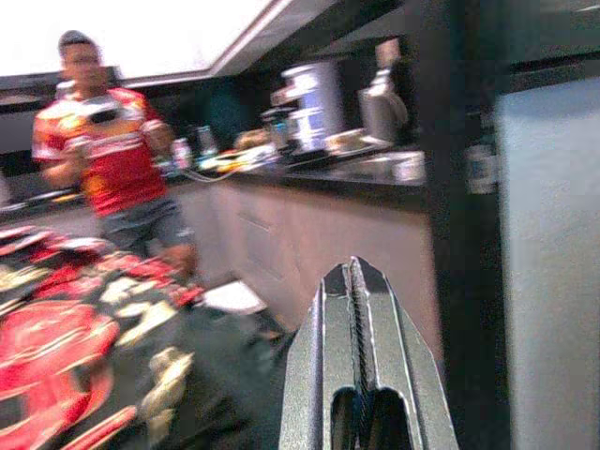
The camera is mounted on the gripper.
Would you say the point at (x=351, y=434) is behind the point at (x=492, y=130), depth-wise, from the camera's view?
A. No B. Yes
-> A
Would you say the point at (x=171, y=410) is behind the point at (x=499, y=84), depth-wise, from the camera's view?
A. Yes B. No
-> B
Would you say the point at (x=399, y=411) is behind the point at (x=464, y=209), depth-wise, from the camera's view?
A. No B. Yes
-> A
